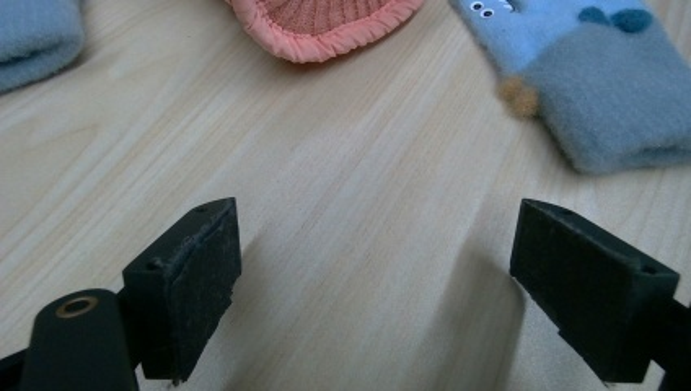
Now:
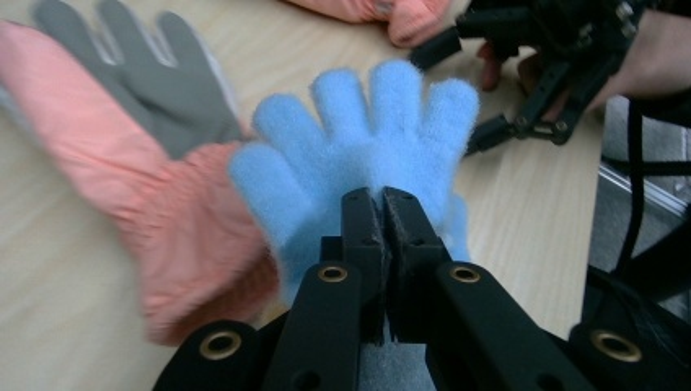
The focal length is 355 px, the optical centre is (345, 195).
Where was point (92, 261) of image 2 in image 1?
[176, 19]
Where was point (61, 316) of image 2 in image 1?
[147, 62]
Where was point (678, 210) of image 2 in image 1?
out of view
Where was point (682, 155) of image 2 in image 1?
out of view
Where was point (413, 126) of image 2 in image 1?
out of view
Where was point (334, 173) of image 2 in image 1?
out of view
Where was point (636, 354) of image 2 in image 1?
on the gripper
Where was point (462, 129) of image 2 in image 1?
moved
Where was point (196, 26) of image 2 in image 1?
out of view
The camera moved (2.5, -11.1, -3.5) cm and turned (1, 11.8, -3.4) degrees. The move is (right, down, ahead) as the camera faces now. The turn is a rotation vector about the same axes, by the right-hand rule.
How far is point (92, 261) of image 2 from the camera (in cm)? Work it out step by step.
Same point in image 1: (176, 19)
Lens distortion: small
Without the rotation = (176, 19) rotated by (-1, -11.8, 3.4) degrees = (90, -9)
Parallax in y = -9 - 261 = -270 px
Pixels from centre = -9 - 195 = -204 px
Depth = (focal length * move down - pixels from centre * move ahead) / parallax = (355 * (-11.1) - (-204) * (-3.5)) / (-270) = (-3940.5 - 714) / (-270) = -4654.5 / (-270) = 17.2 cm
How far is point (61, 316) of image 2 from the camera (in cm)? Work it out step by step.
Same point in image 1: (147, 62)
Lens distortion: small
Without the rotation = (147, 62) rotated by (-1, -11.8, 3.4) degrees = (49, 34)
Parallax in y = 34 - 316 = -282 px
Pixels from centre = 34 - 195 = -161 px
Depth = (focal length * move down - pixels from centre * move ahead) / parallax = (355 * (-11.1) - (-161) * (-3.5)) / (-282) = (-3940.5 - 563.5) / (-282) = -4504 / (-282) = 16.0 cm
